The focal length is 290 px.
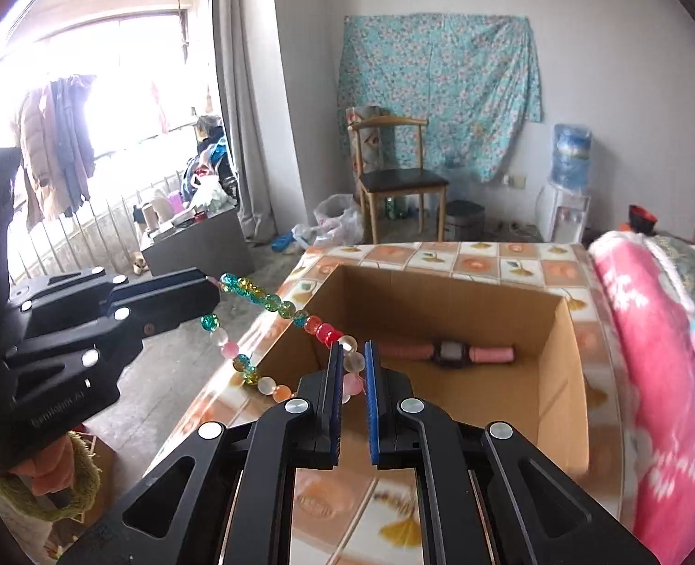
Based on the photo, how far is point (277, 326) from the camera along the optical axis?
0.49 meters

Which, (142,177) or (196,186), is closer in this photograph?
(196,186)

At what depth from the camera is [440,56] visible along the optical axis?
1.34 m

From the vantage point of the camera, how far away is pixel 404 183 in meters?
1.35

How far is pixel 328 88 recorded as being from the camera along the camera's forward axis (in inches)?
68.11

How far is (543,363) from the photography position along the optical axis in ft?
1.06

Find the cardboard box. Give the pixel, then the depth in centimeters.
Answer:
(554, 394), 25.4 centimeters

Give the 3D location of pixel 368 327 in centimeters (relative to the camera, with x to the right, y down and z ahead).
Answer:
(3.4, 7.2, 44.9)

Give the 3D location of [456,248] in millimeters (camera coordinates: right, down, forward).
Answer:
(263, -82, 652)

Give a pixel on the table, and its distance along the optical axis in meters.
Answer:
(485, 257), 0.600 meters

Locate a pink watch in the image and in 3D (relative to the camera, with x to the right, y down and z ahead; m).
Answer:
(448,351), at (0.140, 0.097, 0.372)

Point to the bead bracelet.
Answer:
[277,304]

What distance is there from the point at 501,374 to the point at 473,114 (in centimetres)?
178.9

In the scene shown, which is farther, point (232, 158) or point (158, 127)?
point (158, 127)

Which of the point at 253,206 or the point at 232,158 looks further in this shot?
the point at 253,206

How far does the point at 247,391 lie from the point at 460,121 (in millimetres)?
1917

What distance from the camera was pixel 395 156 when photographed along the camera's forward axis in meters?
1.87

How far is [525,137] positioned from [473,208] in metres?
0.66

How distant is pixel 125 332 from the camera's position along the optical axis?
0.280 feet

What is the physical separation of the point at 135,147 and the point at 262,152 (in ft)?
4.51

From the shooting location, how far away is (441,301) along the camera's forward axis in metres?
0.37
